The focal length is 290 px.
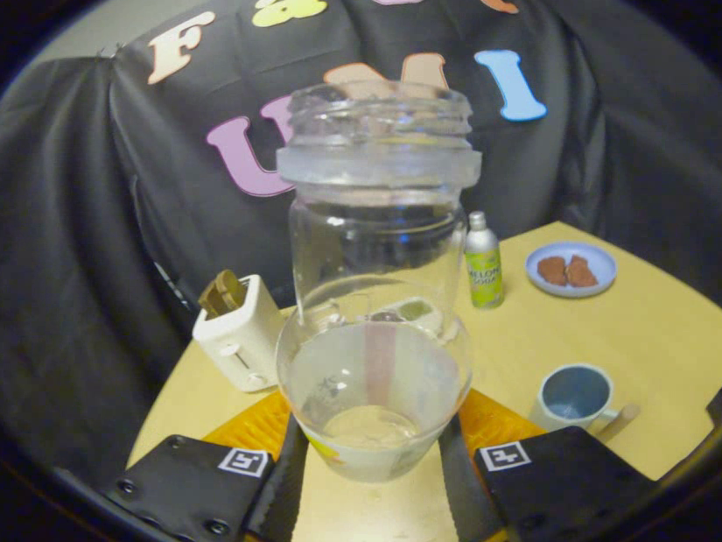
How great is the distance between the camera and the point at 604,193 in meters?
0.689

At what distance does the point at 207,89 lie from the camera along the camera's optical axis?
60.6 centimetres

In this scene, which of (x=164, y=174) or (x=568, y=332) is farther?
(x=164, y=174)

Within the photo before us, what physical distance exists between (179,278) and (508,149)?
1.132 meters

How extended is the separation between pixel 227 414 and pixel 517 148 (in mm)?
1018

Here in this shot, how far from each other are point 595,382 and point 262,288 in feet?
1.794

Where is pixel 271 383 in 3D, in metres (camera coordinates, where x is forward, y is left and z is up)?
(0.427, 0.150, -0.214)

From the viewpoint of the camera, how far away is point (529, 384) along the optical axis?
0.993 feet

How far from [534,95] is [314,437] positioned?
1.018 metres

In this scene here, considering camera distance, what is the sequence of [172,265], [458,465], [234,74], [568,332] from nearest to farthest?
[458,465] → [568,332] → [234,74] → [172,265]

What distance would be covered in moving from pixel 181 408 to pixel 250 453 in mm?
520

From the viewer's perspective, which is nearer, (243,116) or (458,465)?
(458,465)

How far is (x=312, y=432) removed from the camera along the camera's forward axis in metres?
0.082

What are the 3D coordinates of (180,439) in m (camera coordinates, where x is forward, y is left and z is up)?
(0.068, 0.065, -0.067)

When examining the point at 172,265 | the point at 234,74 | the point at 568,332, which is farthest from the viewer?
the point at 172,265

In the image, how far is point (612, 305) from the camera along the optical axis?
343 millimetres

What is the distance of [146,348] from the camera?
643 millimetres

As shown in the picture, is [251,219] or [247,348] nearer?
[247,348]

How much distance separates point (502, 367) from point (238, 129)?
0.887m

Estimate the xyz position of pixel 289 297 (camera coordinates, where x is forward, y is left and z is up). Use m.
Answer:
(0.876, 0.225, -0.094)

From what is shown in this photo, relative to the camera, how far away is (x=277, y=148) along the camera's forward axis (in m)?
0.698

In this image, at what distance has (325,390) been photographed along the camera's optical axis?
0.255ft

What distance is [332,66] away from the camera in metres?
0.597
